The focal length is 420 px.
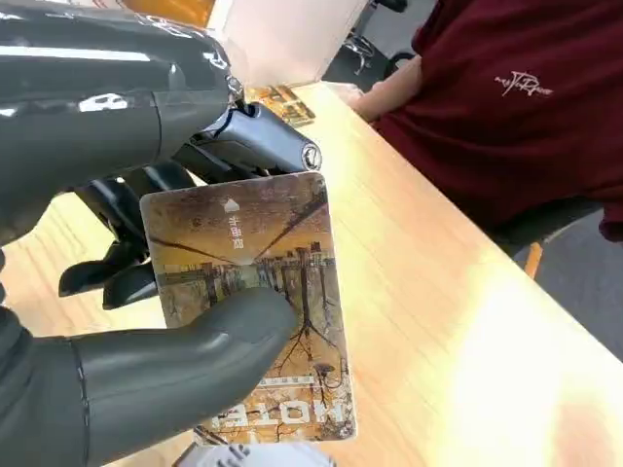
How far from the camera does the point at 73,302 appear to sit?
0.219 m

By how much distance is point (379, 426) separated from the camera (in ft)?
0.850

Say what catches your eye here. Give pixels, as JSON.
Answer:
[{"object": "card", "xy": [259, 254]}]

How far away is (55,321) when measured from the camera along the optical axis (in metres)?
0.209

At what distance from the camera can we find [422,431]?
271 millimetres
